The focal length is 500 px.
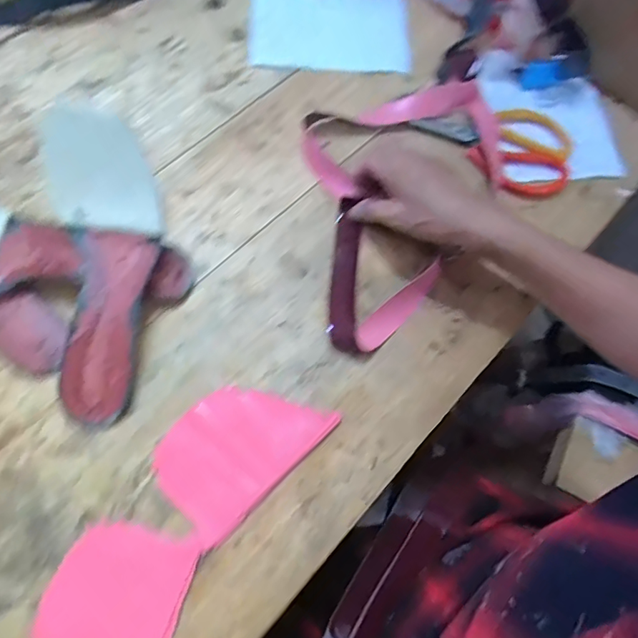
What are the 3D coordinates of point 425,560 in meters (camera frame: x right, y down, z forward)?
(0.095, 0.216, 0.451)

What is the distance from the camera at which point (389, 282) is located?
472mm

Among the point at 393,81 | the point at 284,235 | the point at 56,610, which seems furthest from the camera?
the point at 393,81

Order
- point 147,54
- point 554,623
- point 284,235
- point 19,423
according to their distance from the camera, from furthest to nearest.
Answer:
point 147,54
point 284,235
point 19,423
point 554,623

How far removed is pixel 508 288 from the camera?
1.563ft

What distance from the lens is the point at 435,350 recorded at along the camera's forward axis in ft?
1.47

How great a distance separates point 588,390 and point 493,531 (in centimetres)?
29.4

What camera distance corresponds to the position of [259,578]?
37.0 cm

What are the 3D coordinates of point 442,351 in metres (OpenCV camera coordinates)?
(0.109, 0.029, 0.446)

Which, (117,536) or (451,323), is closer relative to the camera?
(117,536)

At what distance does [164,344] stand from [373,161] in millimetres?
247

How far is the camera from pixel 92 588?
0.36 metres

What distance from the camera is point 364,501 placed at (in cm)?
39.9

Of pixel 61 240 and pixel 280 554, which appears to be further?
pixel 61 240

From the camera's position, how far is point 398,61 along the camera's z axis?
602 millimetres

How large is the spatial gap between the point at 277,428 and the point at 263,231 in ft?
0.62

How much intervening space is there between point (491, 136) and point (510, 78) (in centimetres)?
12.8

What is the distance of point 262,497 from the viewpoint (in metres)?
0.39

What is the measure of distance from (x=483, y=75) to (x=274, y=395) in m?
0.48

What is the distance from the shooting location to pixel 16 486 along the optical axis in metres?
0.38

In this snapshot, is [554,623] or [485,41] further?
[485,41]

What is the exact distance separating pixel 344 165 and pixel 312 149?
0.142 ft

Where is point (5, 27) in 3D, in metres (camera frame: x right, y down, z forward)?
(-0.354, -0.329, 0.568)
